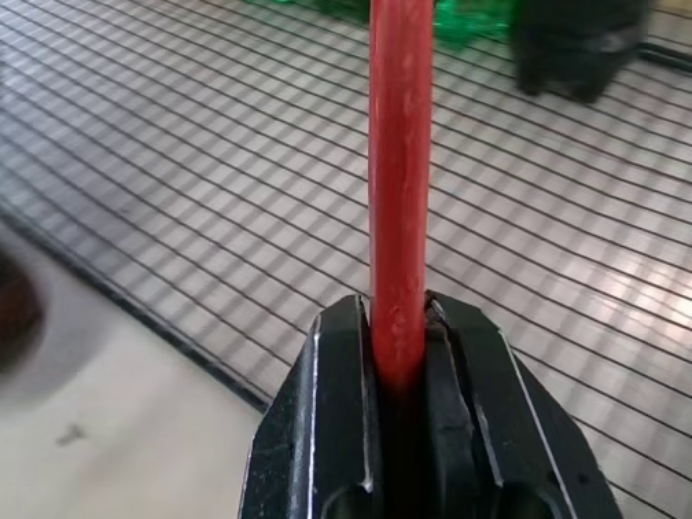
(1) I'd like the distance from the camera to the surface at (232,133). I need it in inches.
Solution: 10.8
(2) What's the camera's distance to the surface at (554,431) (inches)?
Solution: 2.5
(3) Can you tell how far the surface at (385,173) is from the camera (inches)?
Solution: 2.6
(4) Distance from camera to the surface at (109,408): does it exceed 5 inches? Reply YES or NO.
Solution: YES
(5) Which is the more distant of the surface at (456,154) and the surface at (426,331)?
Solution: surface at (456,154)
